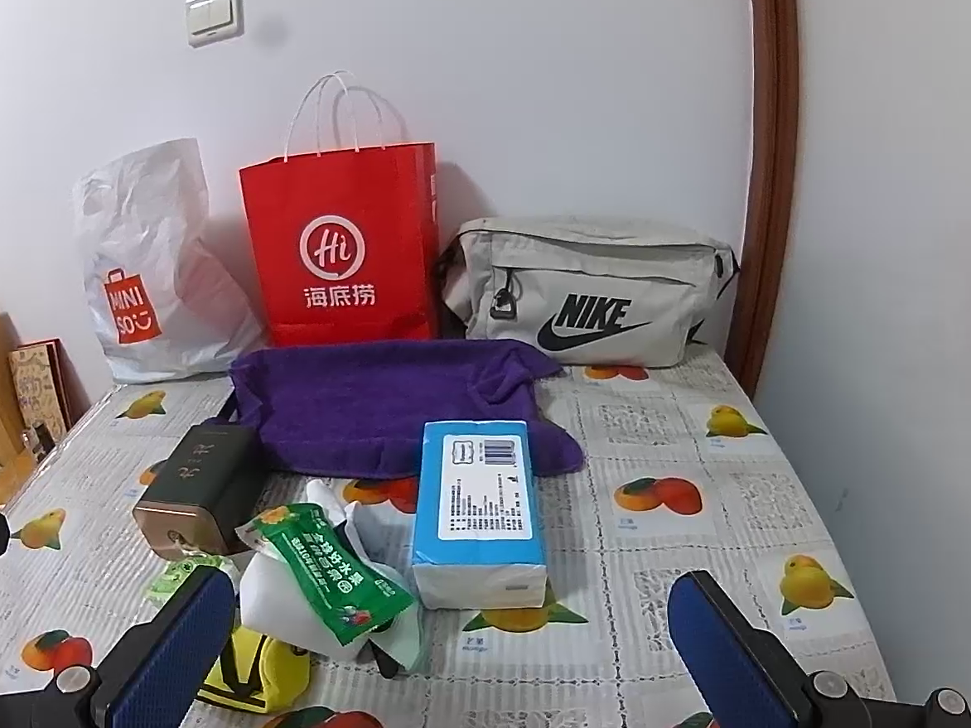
The physical width of the blue tissue pack comes out to 8.6 cm.
The range from the camera to the red paper bag @ (342,226) is 57.6 cm.
Weighing the blue tissue pack against the grey Nike bag @ (586,289) for camera distance, the nearer is the blue tissue pack.
